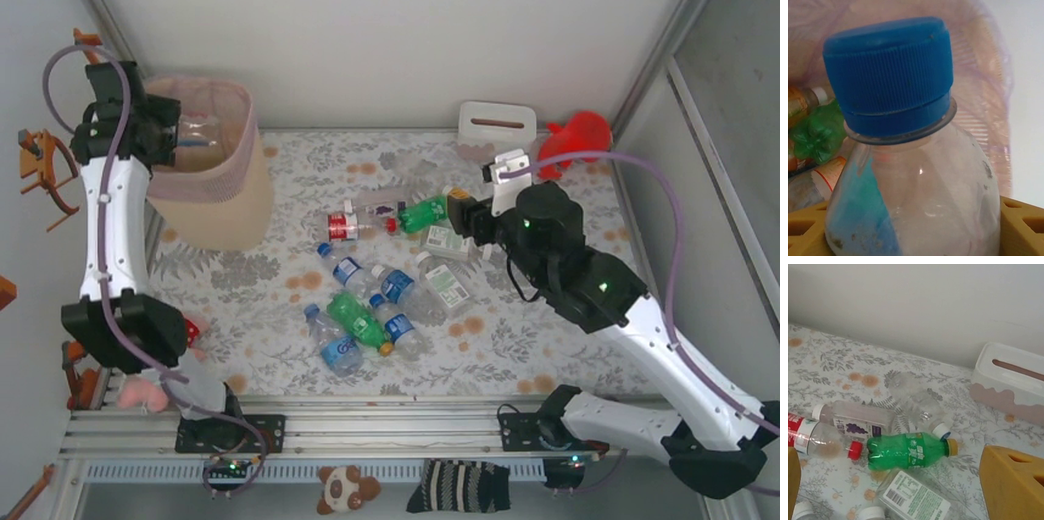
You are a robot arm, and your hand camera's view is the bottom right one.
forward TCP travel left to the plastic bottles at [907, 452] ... 10.4 in
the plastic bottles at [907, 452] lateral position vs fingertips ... 1.2 in to the right
